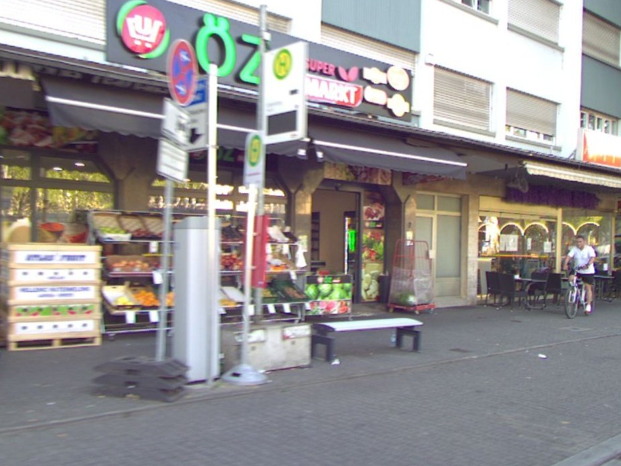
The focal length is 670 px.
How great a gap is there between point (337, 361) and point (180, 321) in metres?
2.29

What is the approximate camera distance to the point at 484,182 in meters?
17.4

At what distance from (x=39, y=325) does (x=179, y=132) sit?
3.70m

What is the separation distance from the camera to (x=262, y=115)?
802cm

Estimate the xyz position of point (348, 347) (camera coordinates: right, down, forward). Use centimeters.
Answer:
(54, 157, 952)

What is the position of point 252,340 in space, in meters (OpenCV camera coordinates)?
(-0.67, 1.18, 7.54)

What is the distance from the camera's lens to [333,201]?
16736 millimetres

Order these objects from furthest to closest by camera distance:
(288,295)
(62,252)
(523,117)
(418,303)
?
(523,117) → (418,303) → (288,295) → (62,252)

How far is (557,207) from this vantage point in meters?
19.9

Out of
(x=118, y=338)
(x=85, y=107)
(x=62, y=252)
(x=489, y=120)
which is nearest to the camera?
(x=85, y=107)

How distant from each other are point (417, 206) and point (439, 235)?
4.81ft

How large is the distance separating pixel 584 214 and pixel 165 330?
68.3 feet

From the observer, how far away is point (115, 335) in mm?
9468

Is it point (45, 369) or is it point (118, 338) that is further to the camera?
point (118, 338)

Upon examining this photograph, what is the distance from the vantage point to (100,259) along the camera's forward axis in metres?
8.90

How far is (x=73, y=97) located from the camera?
7.44 metres

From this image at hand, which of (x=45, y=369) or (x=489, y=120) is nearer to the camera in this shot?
(x=45, y=369)

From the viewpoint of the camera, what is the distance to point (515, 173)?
17957 mm

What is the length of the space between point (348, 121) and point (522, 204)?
30.6 feet

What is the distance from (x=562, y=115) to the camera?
20.3 m

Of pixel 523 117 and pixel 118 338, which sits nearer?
pixel 118 338

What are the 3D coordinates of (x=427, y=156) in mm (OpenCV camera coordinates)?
(2032, -1276, 11910)

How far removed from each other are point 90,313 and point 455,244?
34.0 feet
